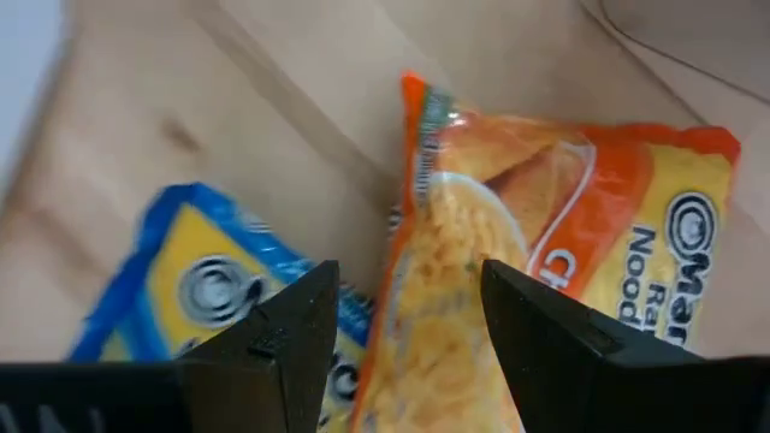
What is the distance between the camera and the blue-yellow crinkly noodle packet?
It's 12.9cm away.
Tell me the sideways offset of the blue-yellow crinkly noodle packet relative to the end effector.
6.8cm left or so.
